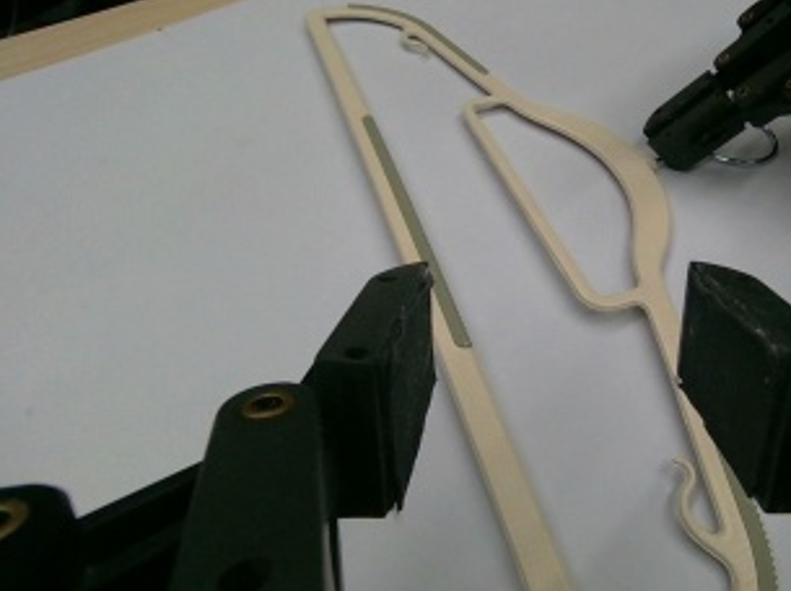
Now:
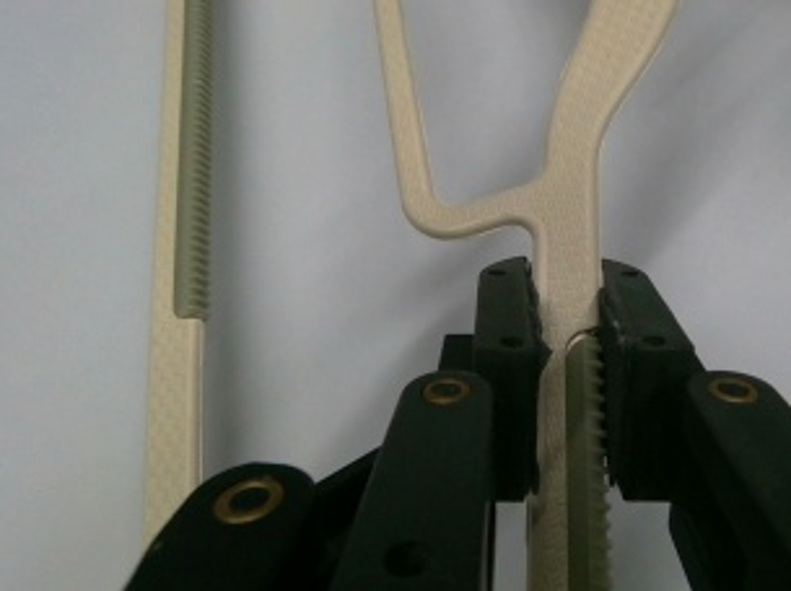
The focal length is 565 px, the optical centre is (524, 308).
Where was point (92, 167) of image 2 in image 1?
[287, 289]
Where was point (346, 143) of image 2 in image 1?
[448, 279]
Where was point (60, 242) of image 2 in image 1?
[269, 333]
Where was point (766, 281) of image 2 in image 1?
hidden
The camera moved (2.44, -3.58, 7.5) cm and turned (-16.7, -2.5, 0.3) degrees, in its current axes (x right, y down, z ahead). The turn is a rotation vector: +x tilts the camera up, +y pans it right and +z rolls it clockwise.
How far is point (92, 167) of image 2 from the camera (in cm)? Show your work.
In image 1: (287, 289)
Lens distortion: small
With the camera's turn undone = (287, 289) rotated by (16.7, 2.5, -0.3) degrees = (303, 121)
Parallax in x = 303 − 92 = 211 px
Pixels from centre = 303 − 524 = -221 px
Depth = (focal length × move right − pixels from centre × move ahead) / parallax = (565 × 2.44 − (-221) × 7.5) / 211 = (1378.6 − (-1657.5)) / 211 = 3036.1 / 211 = 14.4 cm
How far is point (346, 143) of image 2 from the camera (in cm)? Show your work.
In image 1: (448, 279)
Lens distortion: small
With the camera's turn undone = (448, 279) rotated by (16.7, 2.5, -0.3) degrees = (469, 107)
Parallax in x = 469 − 346 = 123 px
Pixels from centre = 469 − 524 = -55 px
Depth = (focal length × move right − pixels from centre × move ahead) / parallax = (565 × 2.44 − (-55) × 7.5) / 123 = (1378.6 − (-412.5)) / 123 = 1791.1 / 123 = 14.6 cm
